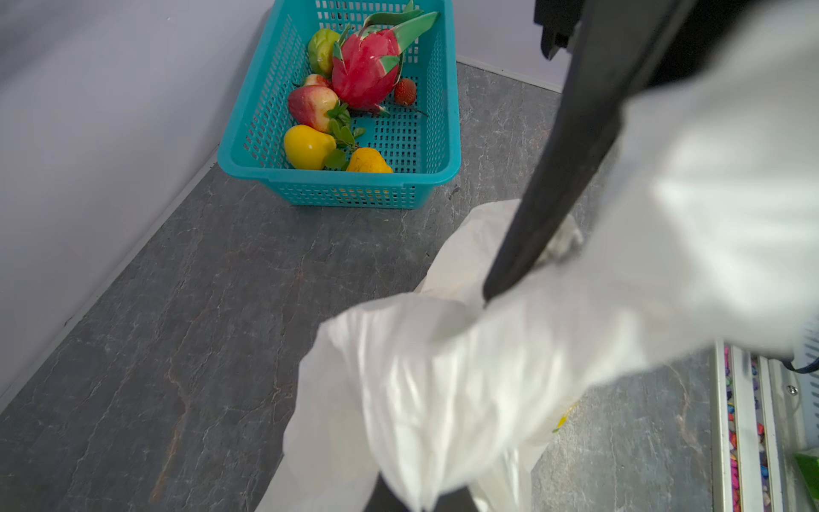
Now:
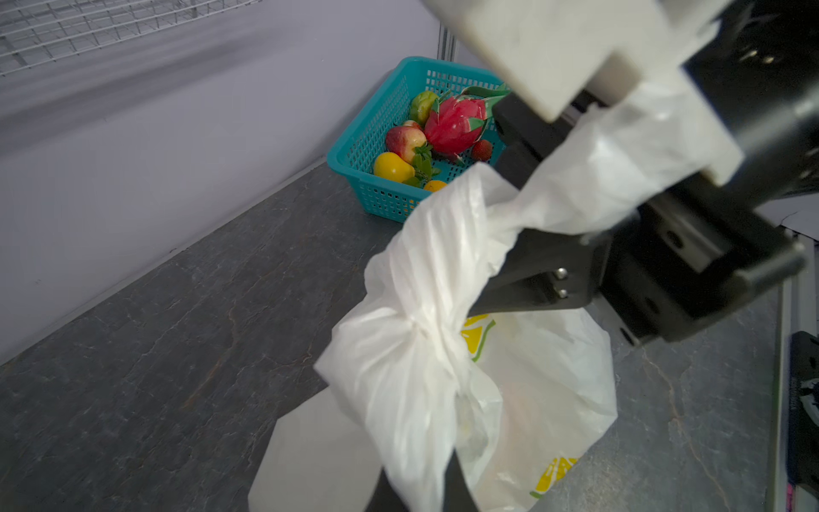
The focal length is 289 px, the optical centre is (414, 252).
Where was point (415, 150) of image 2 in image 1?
[328, 115]
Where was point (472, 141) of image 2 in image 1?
[391, 84]
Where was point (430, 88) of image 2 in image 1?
[325, 24]
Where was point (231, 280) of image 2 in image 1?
[157, 336]
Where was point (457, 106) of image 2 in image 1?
[363, 45]
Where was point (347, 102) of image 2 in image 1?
[225, 67]
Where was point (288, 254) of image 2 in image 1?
[215, 283]
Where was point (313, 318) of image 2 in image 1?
[269, 348]
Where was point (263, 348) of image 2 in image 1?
[223, 400]
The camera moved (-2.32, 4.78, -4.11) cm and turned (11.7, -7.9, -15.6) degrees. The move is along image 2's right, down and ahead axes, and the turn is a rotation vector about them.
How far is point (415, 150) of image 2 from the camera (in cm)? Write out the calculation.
In image 1: (328, 115)
Lens distortion: small, but non-square pixels can throw off triangulation
Estimated depth ≈ 47.8 cm
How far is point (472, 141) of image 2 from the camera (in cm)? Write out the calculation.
In image 1: (391, 84)
Lens distortion: small, but non-square pixels can throw off triangulation
Estimated depth ≈ 51.7 cm
